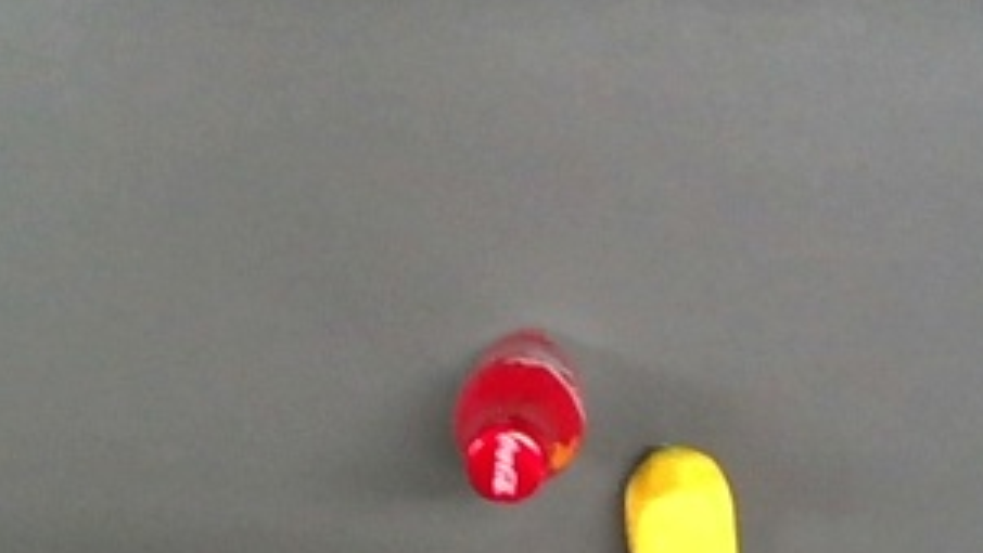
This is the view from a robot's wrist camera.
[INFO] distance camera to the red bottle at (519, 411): 441 millimeters
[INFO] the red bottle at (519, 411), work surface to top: 184 millimeters
